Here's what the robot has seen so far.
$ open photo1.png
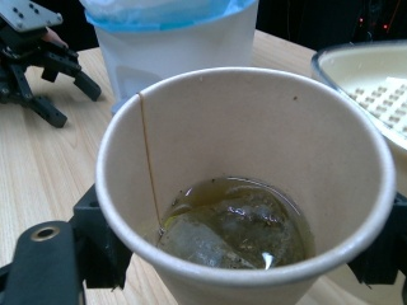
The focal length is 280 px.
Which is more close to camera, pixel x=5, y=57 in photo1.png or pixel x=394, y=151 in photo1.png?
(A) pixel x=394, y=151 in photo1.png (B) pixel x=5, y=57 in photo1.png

(A) pixel x=394, y=151 in photo1.png

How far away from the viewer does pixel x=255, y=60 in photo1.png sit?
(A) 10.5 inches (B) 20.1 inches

(B) 20.1 inches

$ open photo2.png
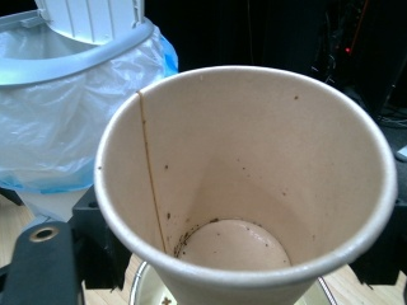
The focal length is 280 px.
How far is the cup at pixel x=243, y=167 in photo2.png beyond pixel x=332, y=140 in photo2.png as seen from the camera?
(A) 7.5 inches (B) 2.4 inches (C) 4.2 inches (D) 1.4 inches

(D) 1.4 inches

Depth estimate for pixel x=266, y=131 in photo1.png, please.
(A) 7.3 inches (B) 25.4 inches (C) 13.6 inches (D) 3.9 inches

(D) 3.9 inches

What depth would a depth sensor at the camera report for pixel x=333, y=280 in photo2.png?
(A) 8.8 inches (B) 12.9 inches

(B) 12.9 inches

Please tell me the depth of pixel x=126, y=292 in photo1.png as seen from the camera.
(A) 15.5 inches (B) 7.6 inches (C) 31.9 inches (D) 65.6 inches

(B) 7.6 inches

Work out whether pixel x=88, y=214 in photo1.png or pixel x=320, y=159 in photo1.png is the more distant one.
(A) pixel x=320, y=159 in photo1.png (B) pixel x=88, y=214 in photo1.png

(A) pixel x=320, y=159 in photo1.png

